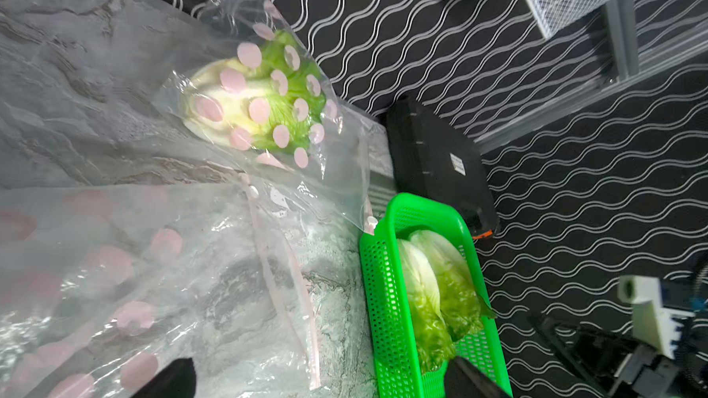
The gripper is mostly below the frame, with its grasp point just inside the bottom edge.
Distance the end effector must still advance to draw level with the cabbage at pixel (x=435, y=343) in cm? Round it. Just the number.
19
Distance the end effector must still advance to draw level with the plastic bag at pixel (x=247, y=92) in cm? Round it. Just the number.
25
Aligning with the plastic bag at pixel (x=247, y=92). Lateral correction? Vertical correction in cm? Round it.
left 8, up 8
how far sideways is the cabbage at pixel (x=435, y=343) from the tool tip
[cm] Round it.
right 15
